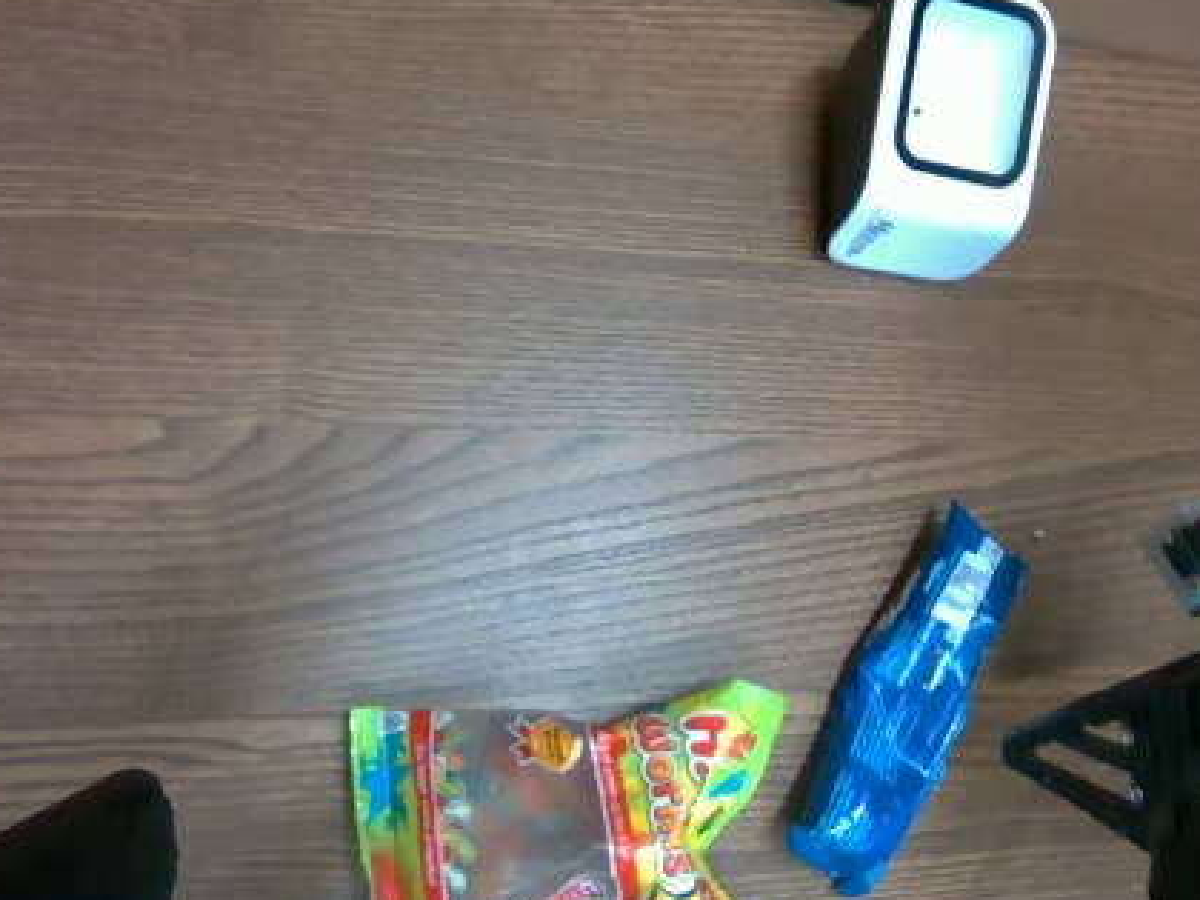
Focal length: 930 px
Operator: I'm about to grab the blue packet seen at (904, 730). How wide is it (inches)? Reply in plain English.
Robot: The span of the blue packet seen at (904, 730) from edge to edge is 2.4 inches.
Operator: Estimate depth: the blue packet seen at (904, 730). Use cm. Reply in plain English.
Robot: The blue packet seen at (904, 730) sits 41.3 centimeters from the camera.
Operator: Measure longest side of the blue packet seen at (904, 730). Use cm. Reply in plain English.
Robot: Measured end to end, the blue packet seen at (904, 730) is approximately 17.6 centimeters.
